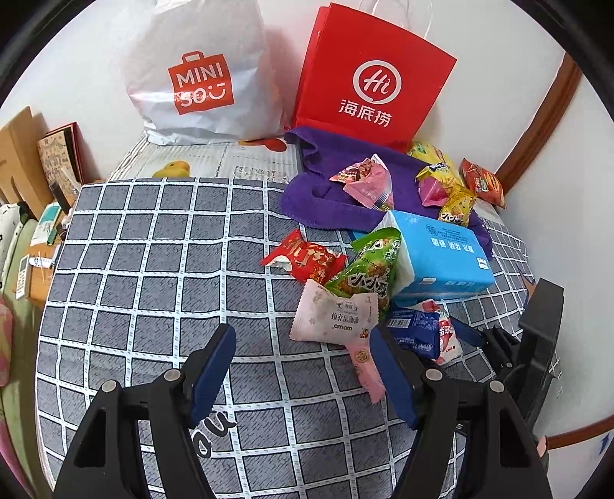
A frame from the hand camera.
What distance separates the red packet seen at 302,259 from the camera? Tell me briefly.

That's 21.2 centimeters.

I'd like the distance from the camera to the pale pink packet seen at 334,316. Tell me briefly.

The depth is 19.2 centimeters.

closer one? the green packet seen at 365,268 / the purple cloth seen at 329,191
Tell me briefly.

The green packet is the nearer one.

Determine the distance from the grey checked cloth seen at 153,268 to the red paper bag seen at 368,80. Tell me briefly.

My estimate is 40.4 centimeters.

